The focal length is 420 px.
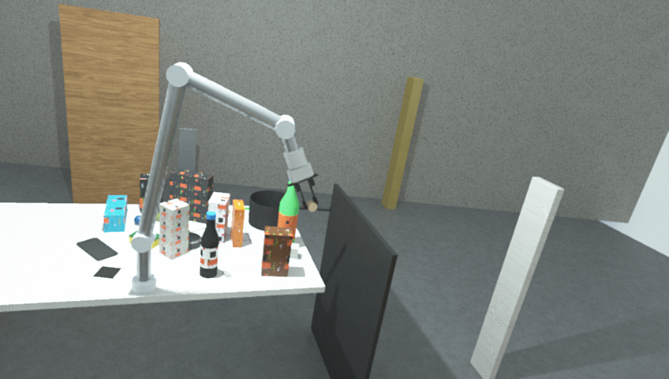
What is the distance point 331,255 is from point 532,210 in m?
0.992

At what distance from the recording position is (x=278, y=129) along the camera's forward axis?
1176mm

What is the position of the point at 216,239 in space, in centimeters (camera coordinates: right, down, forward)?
(-39.1, 16.6, 138.2)

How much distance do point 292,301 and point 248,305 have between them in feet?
0.918

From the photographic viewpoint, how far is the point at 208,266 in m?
1.399

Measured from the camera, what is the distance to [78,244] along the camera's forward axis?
4.840ft

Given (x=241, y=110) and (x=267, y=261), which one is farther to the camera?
(x=267, y=261)

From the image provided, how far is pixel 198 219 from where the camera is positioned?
1.774m

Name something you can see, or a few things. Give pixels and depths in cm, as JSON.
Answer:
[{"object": "tile", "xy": [106, 272], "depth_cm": 135.7}, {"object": "phone", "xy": [97, 249], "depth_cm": 146.6}, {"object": "box", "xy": [222, 211], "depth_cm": 159.2}]

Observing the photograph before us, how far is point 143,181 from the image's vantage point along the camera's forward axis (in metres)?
1.734

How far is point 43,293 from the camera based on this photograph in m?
1.226

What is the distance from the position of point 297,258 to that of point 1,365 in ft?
4.866

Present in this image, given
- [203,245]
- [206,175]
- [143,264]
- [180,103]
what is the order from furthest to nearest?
[206,175] → [203,245] → [143,264] → [180,103]

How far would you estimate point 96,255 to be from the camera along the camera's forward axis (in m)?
1.430

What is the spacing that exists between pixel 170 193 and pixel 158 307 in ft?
3.227

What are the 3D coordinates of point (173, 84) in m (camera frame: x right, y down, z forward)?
(-0.416, -0.271, 1.082)

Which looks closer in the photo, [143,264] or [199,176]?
[143,264]

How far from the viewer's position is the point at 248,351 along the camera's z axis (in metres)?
2.187
